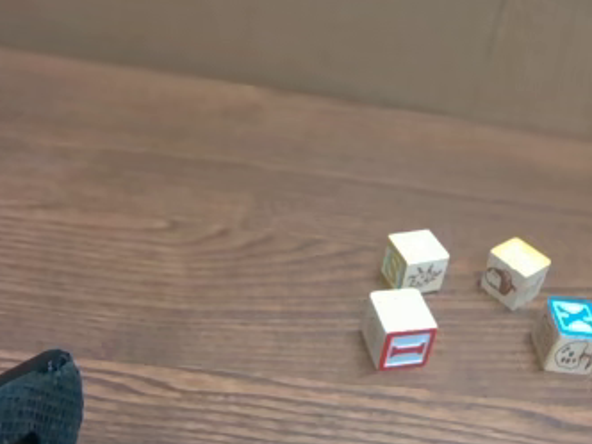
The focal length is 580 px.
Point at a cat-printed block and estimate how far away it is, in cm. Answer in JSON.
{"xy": [414, 266], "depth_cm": 35.3}
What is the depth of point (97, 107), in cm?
50.4
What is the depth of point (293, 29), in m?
0.594
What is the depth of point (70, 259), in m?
0.343
